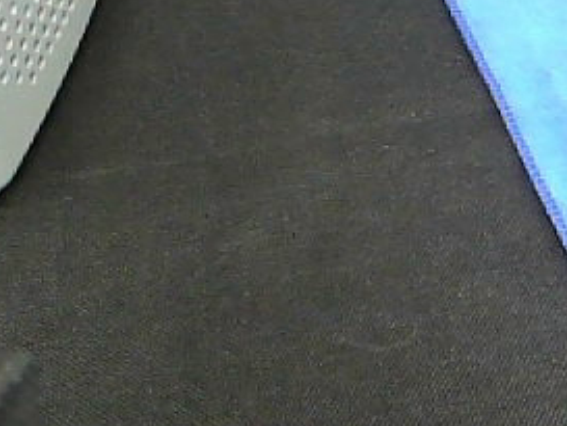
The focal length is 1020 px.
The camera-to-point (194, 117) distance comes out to 0.48 m.
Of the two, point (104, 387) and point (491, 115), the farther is point (491, 115).
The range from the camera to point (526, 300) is 0.42 m.
